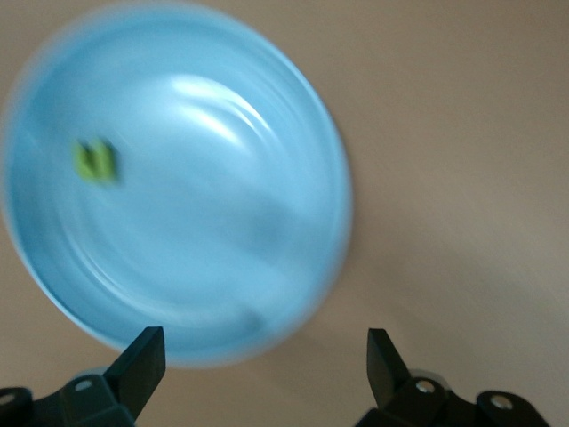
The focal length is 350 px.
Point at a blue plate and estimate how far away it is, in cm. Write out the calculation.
Pixel: (292, 133)
Edges: (73, 32), (278, 341)
Span in pixels = √((278 - 73)² + (341 - 32)²) = 371 px
Actual span ≈ 21.7 cm
Depth = focal length · actual span / span in pixels = 350 · 21.7 / 371 = 20.5 cm
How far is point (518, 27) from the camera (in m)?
0.19
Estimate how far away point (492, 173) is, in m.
0.20
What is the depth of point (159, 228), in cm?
21.5
